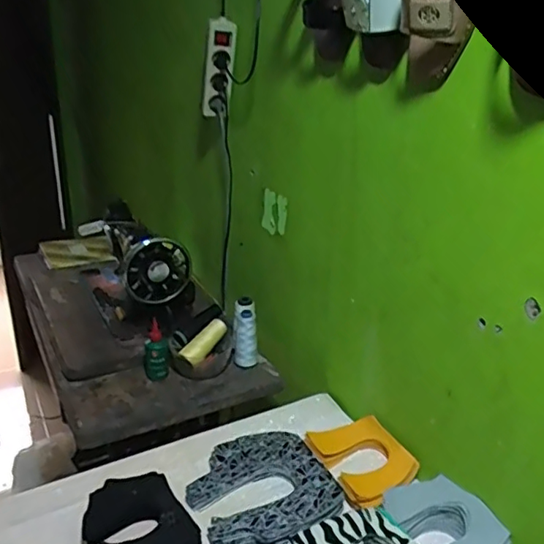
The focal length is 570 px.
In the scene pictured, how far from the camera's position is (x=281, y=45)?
0.917 m

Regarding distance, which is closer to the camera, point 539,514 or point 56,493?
point 539,514

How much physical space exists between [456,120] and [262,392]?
62.7cm

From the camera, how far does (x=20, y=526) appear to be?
75.0 cm

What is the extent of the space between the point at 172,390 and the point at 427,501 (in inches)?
19.28

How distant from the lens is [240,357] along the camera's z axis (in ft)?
3.637

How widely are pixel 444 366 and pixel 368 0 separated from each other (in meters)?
0.461

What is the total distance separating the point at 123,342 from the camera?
1.162 meters

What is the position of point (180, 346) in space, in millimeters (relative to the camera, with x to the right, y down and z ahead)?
(-174, 144, 1088)

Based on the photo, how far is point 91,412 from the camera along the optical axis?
0.991m

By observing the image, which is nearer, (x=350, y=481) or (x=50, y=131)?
(x=350, y=481)

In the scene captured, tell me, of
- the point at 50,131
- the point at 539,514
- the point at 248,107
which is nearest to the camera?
the point at 539,514

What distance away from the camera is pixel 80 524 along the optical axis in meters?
0.739

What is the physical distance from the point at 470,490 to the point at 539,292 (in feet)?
1.027

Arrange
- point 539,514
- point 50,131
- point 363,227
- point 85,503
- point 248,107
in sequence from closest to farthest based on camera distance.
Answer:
point 539,514 < point 85,503 < point 363,227 < point 248,107 < point 50,131

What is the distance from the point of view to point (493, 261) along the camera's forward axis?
0.652 m

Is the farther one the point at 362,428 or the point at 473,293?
the point at 362,428

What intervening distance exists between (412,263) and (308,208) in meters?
0.278

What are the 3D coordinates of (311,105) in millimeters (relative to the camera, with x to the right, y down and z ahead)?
(62, -263, 899)

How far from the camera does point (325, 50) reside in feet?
2.651

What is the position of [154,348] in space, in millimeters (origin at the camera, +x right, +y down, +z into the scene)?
(-215, 140, 1042)

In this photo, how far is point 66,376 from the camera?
41.28 inches

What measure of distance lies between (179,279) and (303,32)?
530 millimetres
